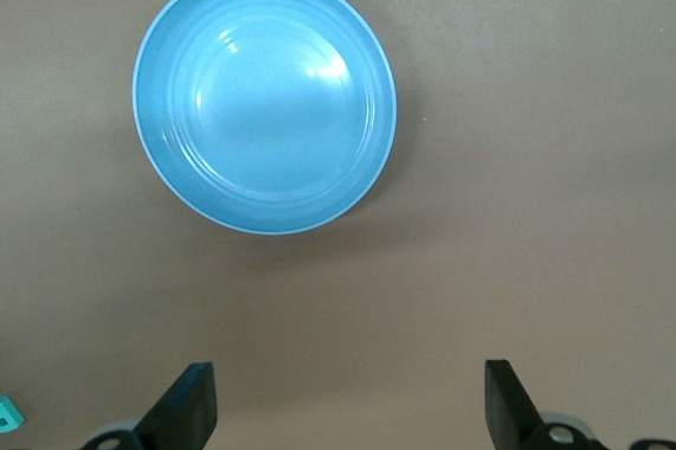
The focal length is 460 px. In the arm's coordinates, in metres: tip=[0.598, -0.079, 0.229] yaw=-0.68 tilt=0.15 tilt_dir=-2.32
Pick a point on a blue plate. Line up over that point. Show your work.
Blue plate: pixel (264, 95)
Spot straight below the gripper: (368, 198)
Gap right in the picture ≈ -0.080 m
Gap up in the picture ≈ 0.087 m
Picture right, in the arm's axes = (cos(yaw), sin(yaw)) = (cos(-0.68), sin(-0.68)) = (0.778, -0.629)
Picture up, in the arm's axes = (-sin(yaw), cos(yaw)) = (0.629, 0.778)
Move = gap right × picture right + gap up × picture up = -0.080 × (0.778, -0.629) + 0.087 × (0.629, 0.778) = (-0.008, 0.118) m
Target = tip + move = (0.598, -0.079) + (-0.008, 0.118) = (0.590, 0.039) m
Distance to move = √((-0.008)² + 0.118²) = 0.118 m
Lined up already (within 0.02 m)? 0.118 ≥ 0.02, so no
